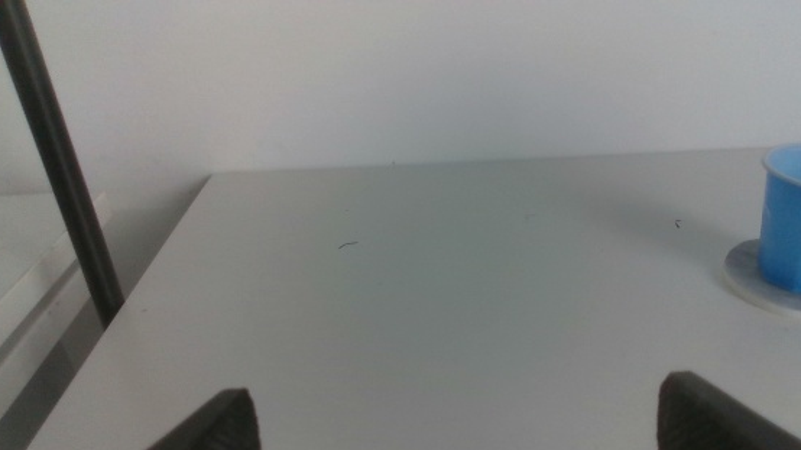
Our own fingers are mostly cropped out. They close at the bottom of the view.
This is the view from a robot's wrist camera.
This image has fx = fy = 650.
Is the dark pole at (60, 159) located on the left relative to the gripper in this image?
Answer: yes
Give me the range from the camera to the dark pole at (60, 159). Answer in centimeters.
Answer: 41.2 cm
